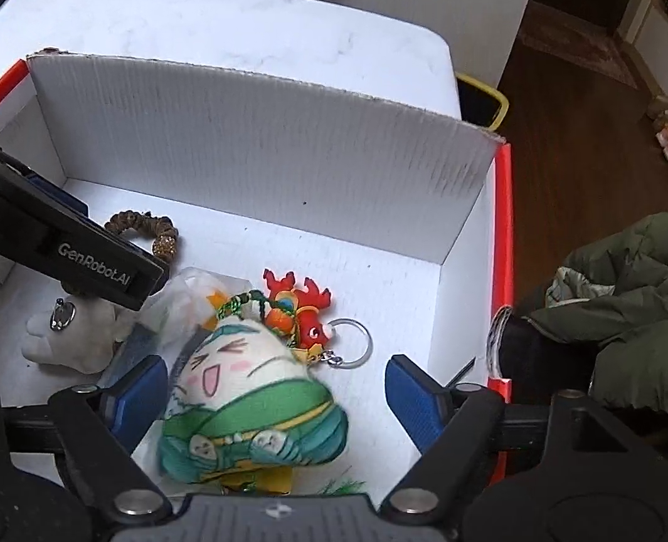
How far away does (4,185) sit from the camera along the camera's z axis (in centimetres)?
9.8

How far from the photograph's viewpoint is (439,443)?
7.5cm

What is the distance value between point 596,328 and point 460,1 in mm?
915

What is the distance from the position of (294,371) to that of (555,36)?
2601 millimetres

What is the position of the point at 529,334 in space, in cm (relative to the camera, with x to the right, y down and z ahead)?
(27.5, 8.9, 61.6)

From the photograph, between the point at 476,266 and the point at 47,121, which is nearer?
the point at 476,266

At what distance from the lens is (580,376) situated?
582 millimetres

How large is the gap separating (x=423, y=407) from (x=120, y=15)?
1.704 feet

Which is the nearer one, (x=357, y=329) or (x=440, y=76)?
(x=357, y=329)

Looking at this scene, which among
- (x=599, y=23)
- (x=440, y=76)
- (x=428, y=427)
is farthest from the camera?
(x=599, y=23)

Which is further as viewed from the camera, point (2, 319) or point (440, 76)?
point (440, 76)

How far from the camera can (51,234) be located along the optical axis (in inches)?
4.49

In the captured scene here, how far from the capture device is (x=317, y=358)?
245mm

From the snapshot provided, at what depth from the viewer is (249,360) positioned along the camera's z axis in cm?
16.6

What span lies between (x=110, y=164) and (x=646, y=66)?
2819 mm

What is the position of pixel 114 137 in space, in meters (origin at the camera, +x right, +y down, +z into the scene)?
(-0.133, -0.082, 0.257)

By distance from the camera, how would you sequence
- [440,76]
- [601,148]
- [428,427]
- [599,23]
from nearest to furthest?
1. [428,427]
2. [440,76]
3. [601,148]
4. [599,23]

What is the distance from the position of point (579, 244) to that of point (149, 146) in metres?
1.387

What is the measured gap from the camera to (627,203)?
4.833ft

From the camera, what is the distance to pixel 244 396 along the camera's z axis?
0.520 feet

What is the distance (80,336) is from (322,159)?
0.515ft

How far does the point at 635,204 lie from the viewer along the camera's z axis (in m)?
1.480

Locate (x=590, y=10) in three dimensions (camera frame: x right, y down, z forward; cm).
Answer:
(159.8, -151.3, 219.5)
